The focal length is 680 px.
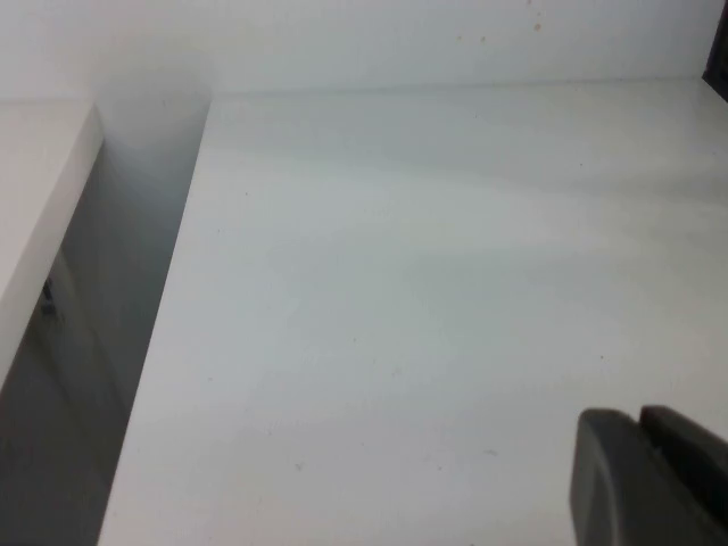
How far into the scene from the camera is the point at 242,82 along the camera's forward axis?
678 mm

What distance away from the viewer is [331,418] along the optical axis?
1.143 ft

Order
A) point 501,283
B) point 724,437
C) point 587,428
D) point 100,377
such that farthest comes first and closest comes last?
point 100,377
point 501,283
point 724,437
point 587,428

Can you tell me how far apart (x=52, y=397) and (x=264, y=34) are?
1.621 feet

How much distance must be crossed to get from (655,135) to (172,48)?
44.6cm

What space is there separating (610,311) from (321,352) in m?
0.176

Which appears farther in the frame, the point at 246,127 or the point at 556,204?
the point at 246,127

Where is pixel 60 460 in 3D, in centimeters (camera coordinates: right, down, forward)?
(-38.4, 22.9, 89.0)

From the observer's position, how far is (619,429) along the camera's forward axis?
99 millimetres

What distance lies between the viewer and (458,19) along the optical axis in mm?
651

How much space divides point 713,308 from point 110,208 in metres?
0.610

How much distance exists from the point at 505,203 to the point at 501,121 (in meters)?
0.140

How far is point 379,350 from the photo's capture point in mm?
388

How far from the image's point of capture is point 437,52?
0.670 meters

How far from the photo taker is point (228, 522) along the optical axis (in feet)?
0.990

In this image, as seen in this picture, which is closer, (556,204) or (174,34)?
(556,204)

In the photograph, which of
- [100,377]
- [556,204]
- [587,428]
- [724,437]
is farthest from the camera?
[100,377]

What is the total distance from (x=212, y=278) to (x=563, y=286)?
0.224 m

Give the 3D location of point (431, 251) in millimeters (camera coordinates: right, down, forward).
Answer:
(49, -21, 465)

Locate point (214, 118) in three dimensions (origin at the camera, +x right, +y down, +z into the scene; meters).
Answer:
(-0.134, -0.151, 0.635)

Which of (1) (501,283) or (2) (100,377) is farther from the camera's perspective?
(2) (100,377)

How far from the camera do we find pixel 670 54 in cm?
68.1

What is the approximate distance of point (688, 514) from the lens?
7.6 centimetres
